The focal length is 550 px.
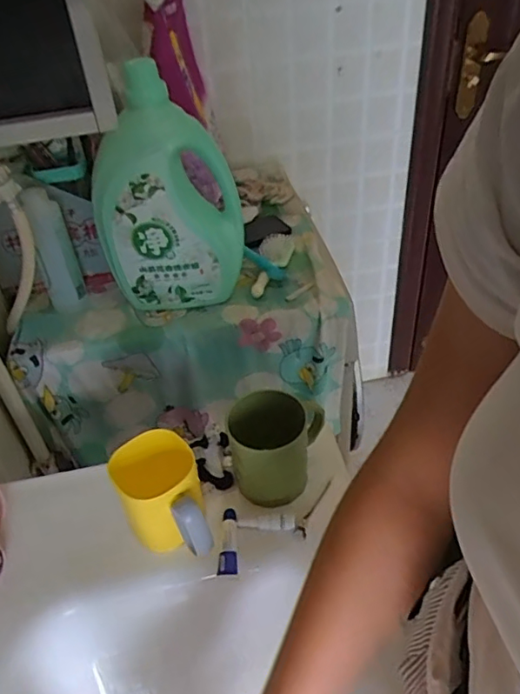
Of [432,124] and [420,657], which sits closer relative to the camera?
[420,657]

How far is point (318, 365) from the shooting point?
0.97 metres

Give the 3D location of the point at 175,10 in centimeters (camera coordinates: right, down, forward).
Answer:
(-14.1, -56.1, 91.1)

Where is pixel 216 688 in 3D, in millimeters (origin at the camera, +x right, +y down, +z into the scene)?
(-44, 345, 557)

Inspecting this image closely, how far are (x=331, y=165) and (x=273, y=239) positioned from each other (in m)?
0.46

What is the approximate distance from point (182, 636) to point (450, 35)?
50.82 inches

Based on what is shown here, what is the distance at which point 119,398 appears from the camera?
3.101 feet

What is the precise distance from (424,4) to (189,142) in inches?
29.05

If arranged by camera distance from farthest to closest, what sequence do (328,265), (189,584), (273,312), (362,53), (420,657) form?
(362,53), (328,265), (273,312), (189,584), (420,657)

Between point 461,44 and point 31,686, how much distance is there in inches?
55.68

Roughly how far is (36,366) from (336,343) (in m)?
0.49

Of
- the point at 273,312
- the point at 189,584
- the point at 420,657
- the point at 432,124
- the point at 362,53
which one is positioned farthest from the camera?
the point at 432,124

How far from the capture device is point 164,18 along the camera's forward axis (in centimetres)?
86.5

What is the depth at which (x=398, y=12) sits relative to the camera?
1.17 metres

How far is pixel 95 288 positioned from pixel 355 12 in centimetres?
77.8

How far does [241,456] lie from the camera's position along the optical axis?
0.56 meters

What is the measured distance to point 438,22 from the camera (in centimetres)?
120.1

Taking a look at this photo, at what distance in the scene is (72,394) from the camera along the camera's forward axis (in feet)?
3.00

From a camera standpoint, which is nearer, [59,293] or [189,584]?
[189,584]

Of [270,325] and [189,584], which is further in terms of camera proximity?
[270,325]

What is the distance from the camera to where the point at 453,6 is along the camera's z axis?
1184mm

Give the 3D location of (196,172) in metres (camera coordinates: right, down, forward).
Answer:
(-0.120, -0.328, 1.031)

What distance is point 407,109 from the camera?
1331 mm
